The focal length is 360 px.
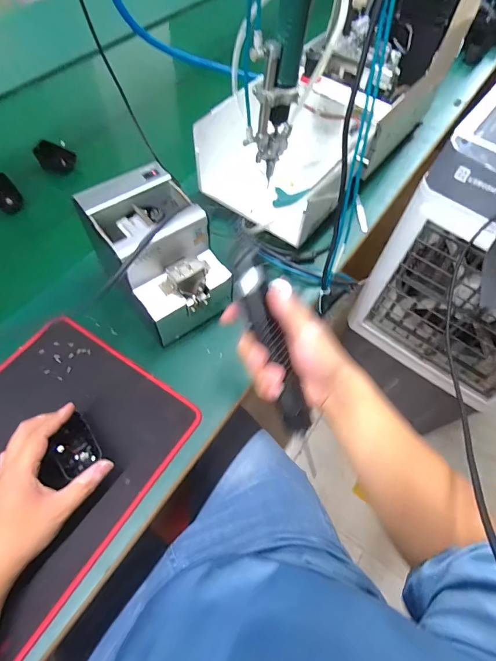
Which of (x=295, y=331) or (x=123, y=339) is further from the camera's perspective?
(x=123, y=339)

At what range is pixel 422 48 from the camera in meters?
0.61

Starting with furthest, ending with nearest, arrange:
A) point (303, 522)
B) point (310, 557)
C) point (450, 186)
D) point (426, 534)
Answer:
point (450, 186), point (303, 522), point (310, 557), point (426, 534)

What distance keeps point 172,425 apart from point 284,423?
153 millimetres

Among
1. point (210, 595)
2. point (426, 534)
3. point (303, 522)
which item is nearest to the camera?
point (426, 534)

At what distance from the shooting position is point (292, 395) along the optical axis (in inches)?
15.26

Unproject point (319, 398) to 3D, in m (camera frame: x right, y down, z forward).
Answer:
(0.079, 0.075, 0.398)

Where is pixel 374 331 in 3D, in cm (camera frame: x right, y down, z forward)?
(32.7, 0.2, 93.5)

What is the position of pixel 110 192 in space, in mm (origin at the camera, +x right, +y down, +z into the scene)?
(-178, -179, 467)

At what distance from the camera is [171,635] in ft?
1.19

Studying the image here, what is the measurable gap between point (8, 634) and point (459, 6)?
996mm

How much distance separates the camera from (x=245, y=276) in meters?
0.38

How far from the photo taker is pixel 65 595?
1.198 ft

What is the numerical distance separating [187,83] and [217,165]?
34.9 centimetres

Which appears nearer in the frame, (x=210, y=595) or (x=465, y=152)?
(x=210, y=595)

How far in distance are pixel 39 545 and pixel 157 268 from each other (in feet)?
1.06

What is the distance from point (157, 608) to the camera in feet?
1.34

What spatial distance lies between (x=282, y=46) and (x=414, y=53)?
39.4 cm

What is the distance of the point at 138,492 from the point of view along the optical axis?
41.9 cm

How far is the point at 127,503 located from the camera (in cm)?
41.1

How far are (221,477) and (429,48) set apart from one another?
31.72 inches

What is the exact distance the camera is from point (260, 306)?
1.236ft

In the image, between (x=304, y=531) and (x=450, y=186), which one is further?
(x=450, y=186)
